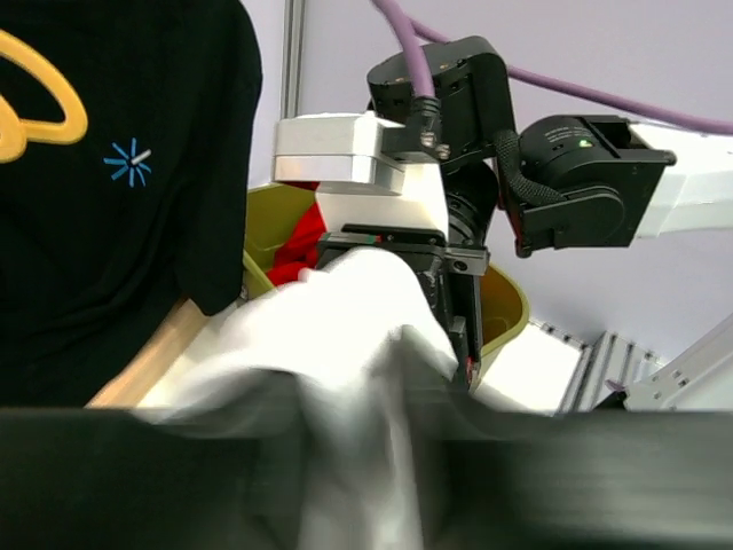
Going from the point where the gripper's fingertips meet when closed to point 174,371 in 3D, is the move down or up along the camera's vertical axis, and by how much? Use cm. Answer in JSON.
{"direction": "down", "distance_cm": 10.1}

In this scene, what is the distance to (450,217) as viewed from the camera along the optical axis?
0.239m

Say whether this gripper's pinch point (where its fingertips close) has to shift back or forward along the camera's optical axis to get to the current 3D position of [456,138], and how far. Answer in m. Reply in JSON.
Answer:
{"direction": "forward", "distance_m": 0.079}

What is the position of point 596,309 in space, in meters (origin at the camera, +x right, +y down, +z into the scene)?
(0.395, 0.053, 0.770)

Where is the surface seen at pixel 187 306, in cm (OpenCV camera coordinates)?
(-24.3, 3.7, 59.8)

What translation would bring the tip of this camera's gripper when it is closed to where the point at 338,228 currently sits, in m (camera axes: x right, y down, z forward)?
(-0.013, -0.044, 0.067)

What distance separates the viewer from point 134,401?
525 mm

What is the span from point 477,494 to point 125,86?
500 mm

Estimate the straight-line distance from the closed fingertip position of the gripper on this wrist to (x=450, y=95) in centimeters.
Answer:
13.4

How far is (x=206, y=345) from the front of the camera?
618mm

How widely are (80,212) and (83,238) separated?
31 mm

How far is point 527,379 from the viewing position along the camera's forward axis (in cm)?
66.9

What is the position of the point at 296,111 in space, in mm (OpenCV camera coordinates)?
(-150, -348, 925)

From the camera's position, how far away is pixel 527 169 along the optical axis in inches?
10.13

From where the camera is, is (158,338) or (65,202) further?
(158,338)

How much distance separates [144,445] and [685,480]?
4.6 centimetres

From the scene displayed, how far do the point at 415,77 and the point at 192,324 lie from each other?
51.4 centimetres

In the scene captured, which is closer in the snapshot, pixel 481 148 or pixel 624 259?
pixel 481 148

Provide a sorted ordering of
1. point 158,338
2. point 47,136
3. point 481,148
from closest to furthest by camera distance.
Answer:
point 481,148 → point 47,136 → point 158,338

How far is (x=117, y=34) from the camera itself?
412mm

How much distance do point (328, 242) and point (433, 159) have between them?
61 millimetres

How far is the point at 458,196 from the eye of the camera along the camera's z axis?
0.251 metres

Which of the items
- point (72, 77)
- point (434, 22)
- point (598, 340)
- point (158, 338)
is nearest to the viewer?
point (72, 77)

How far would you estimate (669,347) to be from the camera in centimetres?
73.2

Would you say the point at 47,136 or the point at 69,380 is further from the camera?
the point at 69,380

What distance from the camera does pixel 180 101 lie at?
0.448 m

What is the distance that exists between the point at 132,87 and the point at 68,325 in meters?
0.280
